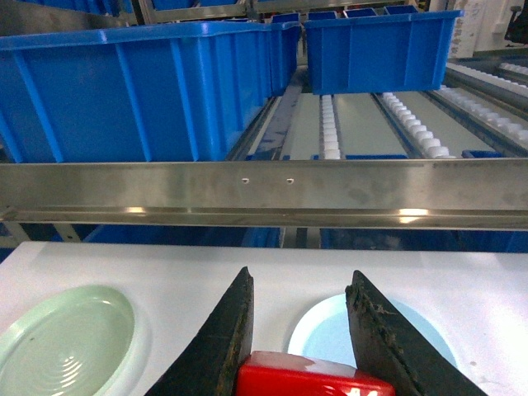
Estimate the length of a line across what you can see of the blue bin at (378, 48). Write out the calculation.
Physical size ~ 32.2 cm
Edge pixels: (308, 52), (448, 46)
Size in pixels = sqrt((448 - 308)**2 + (52 - 46)**2) = 140 px
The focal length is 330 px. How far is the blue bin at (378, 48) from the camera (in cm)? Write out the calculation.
Distance = focal length * physical size / size in pixels = 330 * 32.2 / 140 = 75.9 cm
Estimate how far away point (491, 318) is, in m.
0.407
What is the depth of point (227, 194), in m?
0.428
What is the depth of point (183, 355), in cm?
6.6
